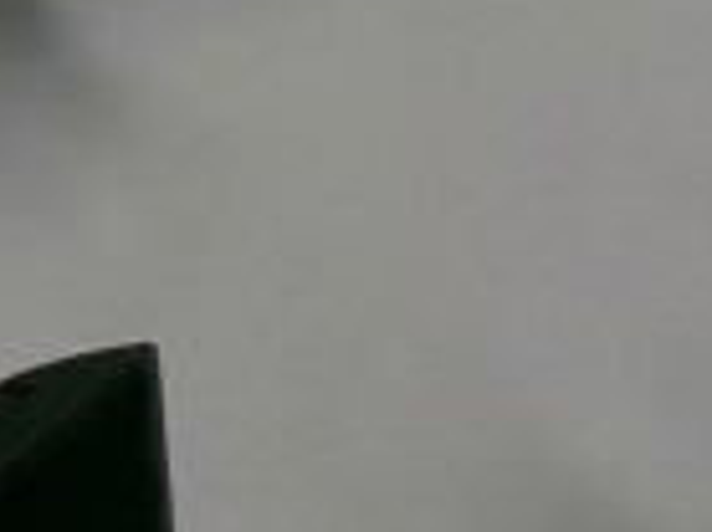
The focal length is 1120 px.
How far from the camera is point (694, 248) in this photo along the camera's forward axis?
0.197 m

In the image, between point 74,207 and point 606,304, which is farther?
point 74,207

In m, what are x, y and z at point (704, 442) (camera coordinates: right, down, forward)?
(0.056, 0.029, 0.172)

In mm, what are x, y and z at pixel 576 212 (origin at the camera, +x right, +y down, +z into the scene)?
(43, -11, 215)

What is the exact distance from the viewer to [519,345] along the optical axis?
202mm

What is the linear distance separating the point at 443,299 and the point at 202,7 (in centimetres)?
14.5

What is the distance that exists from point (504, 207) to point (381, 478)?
0.062 meters

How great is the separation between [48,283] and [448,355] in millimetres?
110

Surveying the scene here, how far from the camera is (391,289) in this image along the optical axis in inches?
8.86

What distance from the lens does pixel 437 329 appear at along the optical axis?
0.700ft

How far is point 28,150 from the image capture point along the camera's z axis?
0.316 meters

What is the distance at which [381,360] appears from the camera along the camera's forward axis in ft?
0.705

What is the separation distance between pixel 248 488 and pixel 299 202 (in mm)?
70

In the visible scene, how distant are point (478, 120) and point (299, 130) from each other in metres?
0.047

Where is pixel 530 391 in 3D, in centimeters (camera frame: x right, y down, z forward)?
(3.1, 2.2, 19.4)

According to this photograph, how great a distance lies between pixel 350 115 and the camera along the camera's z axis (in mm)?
266

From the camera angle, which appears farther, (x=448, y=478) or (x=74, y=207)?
(x=74, y=207)

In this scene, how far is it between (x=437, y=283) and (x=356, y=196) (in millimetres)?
36

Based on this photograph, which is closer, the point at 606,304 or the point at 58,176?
the point at 606,304

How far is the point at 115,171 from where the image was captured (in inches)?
11.51

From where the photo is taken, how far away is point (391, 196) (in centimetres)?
24.2
